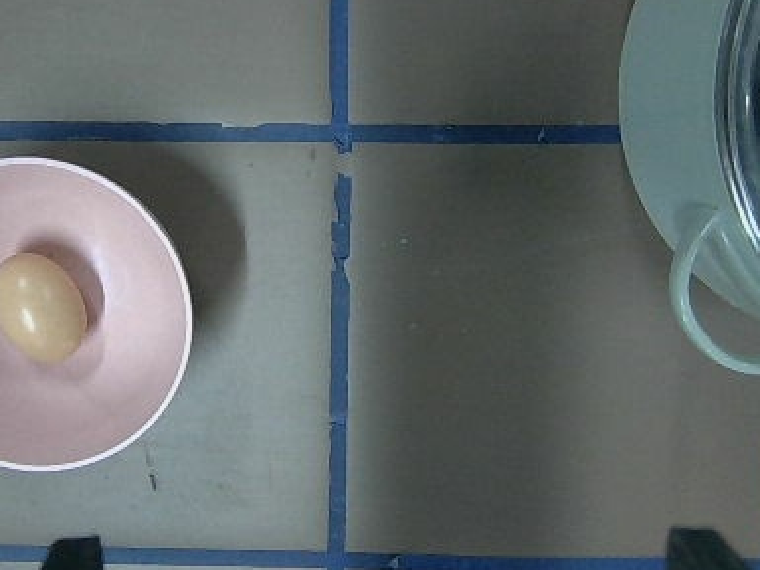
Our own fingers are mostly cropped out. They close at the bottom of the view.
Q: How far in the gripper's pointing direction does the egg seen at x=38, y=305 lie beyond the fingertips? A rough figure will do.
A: Around 30 cm to go.
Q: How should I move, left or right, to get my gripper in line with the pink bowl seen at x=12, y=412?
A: Left, no doubt.
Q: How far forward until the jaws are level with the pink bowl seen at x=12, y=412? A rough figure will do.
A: That'd be 30 cm.
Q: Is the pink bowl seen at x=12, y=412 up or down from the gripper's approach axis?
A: Move the gripper down.
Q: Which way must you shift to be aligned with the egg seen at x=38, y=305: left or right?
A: Easy: left.
